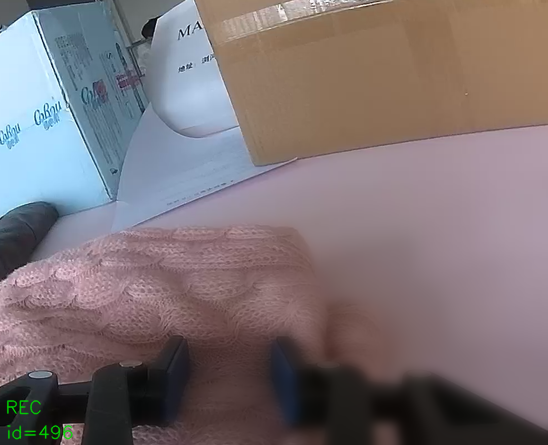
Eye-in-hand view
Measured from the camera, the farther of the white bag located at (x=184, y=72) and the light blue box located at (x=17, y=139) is the white bag.
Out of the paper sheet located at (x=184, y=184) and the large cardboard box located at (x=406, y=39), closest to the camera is the large cardboard box.
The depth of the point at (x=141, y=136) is 57.1 cm.
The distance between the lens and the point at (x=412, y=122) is 38.9 cm.
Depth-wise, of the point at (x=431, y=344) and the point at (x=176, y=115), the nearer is the point at (x=431, y=344).
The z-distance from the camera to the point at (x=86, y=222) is 47.5 cm.
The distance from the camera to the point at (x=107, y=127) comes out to 51.0 cm.
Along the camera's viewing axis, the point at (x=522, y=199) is 25.2 cm out.
